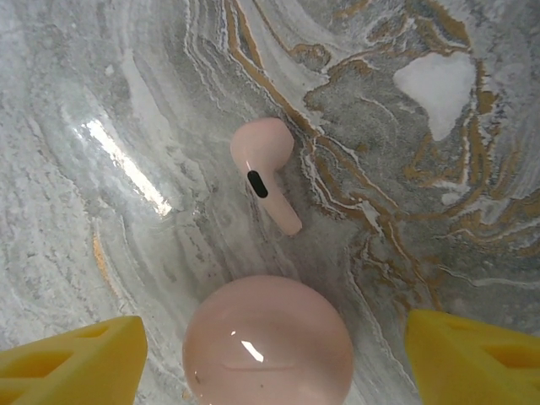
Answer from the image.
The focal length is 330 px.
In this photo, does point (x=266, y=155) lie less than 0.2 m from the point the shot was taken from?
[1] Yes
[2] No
1
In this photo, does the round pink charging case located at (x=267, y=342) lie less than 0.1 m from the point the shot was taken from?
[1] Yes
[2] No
1
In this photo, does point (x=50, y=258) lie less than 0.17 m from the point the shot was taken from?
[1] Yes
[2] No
1
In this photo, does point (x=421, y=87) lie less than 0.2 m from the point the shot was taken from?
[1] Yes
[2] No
1
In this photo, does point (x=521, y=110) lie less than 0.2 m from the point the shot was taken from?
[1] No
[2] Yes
2
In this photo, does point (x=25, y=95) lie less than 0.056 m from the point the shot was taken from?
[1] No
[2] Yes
1
